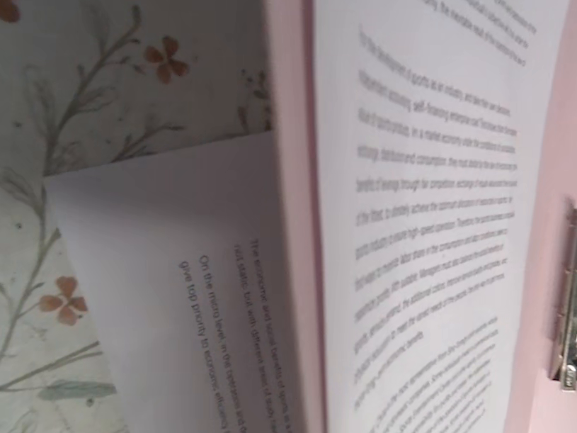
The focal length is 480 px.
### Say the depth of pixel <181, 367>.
16.9 cm

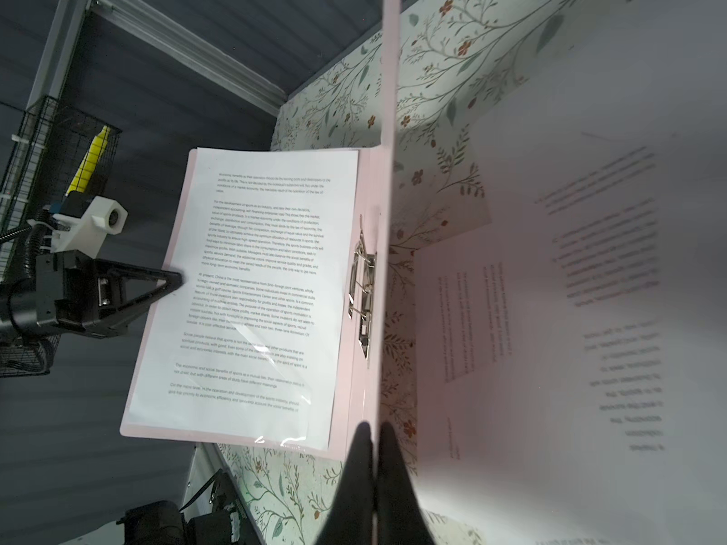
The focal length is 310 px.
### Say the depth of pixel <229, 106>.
72.3 cm

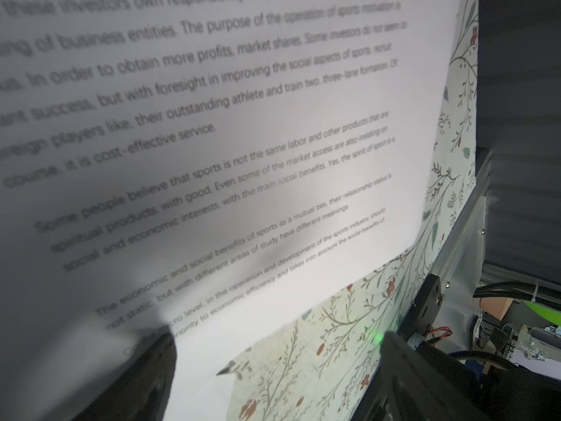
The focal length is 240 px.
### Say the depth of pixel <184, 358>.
10.1 cm

